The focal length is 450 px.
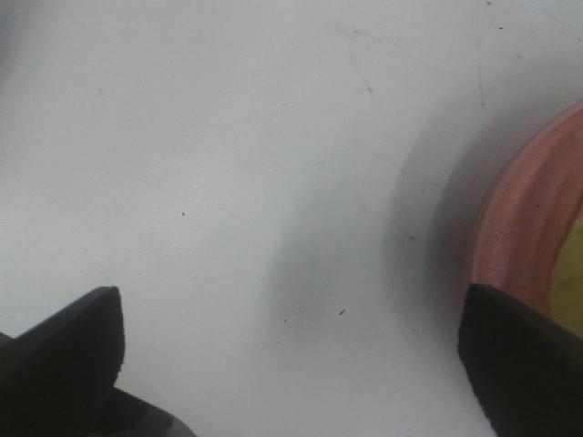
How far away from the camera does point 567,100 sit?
0.241 meters

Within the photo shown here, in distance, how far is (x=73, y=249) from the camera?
0.822 feet

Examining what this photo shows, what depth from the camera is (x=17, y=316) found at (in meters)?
0.252

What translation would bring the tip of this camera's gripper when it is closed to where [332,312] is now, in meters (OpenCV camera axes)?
(0.022, 0.029, 0.124)

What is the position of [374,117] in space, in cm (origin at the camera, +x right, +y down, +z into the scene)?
(4.5, -4.5, 24.5)

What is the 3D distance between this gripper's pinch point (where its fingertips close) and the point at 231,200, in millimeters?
135

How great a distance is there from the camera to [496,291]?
11.3cm

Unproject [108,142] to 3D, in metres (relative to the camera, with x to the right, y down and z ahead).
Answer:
(-0.100, -0.032, 0.251)

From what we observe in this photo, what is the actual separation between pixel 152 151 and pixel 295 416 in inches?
6.38

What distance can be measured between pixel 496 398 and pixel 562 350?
2.6cm

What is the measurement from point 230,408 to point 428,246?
5.40 inches

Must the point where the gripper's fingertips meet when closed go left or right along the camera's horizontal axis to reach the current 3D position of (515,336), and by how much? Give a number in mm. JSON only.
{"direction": "right", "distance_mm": 47}

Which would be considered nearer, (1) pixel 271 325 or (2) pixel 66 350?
(2) pixel 66 350

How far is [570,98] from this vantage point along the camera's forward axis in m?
0.241

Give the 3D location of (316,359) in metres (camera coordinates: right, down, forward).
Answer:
(0.014, 0.085, 0.244)

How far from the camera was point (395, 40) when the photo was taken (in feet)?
0.805

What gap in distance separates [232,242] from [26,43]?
15.9 centimetres

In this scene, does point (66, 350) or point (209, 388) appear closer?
point (66, 350)

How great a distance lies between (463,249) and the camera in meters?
0.242

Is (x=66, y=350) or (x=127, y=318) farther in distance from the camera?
(x=127, y=318)

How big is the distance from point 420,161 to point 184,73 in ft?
0.448

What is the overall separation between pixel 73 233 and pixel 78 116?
0.210 feet

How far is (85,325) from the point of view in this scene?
9.9cm

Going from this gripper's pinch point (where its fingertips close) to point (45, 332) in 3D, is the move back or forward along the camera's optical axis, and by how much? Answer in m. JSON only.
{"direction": "back", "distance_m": 0.029}

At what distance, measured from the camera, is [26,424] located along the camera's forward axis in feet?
0.256
